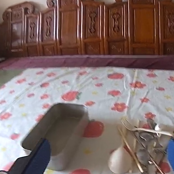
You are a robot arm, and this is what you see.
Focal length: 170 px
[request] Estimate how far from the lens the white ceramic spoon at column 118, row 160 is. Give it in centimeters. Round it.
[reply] roughly 36 cm
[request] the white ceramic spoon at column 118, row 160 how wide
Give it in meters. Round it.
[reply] roughly 0.06 m
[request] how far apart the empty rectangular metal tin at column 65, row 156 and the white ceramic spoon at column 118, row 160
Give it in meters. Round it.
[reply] roughly 0.12 m
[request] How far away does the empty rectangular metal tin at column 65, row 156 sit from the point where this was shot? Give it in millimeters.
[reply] roughly 364 mm
